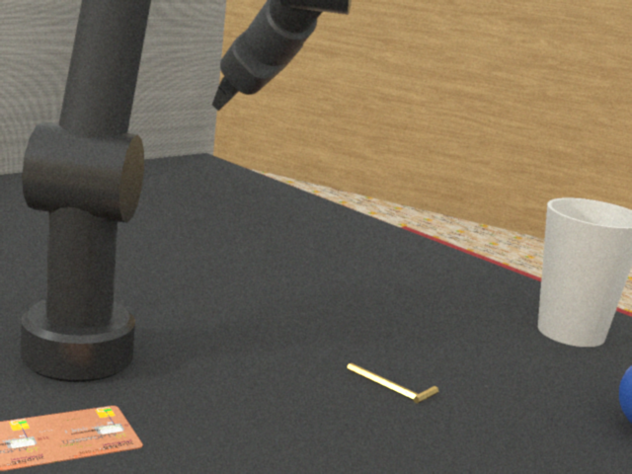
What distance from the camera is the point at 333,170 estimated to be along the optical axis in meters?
4.516

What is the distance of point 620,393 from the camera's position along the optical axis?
0.688m

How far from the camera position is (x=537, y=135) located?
4069mm

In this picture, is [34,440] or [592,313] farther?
[592,313]

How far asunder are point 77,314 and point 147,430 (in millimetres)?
100

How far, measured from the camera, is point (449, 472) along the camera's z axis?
24.03 inches

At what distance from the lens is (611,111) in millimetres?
3917

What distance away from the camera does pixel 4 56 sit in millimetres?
1072

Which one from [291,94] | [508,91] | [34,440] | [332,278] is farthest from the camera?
[291,94]

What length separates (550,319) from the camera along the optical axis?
2.736 feet

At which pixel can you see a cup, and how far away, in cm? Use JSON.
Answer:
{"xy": [584, 269], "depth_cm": 80.1}

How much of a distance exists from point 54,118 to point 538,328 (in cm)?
61.7

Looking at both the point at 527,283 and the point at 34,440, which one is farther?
the point at 527,283

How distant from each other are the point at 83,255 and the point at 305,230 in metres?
0.422

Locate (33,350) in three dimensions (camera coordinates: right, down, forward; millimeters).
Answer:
(-192, 77, 661)

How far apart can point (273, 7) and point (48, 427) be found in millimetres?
523

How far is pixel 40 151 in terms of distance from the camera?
0.628m

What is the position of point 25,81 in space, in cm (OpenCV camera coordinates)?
(-32.8, -17.6, 109.9)
